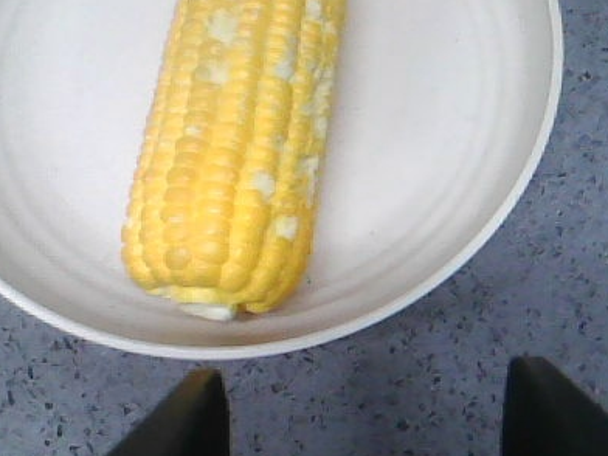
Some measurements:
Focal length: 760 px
What's the distance from the claw tips to the white plate at (507, 193)? A rough figure will do.
=> 101 millimetres
